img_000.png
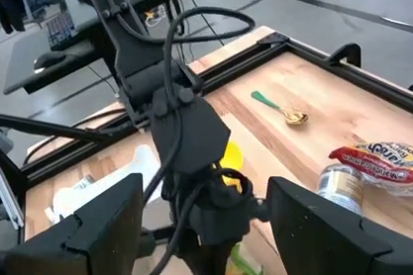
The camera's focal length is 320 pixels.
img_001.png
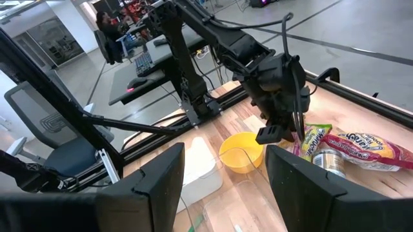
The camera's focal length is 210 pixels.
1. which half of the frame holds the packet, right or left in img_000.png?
right
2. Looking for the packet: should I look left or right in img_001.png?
right
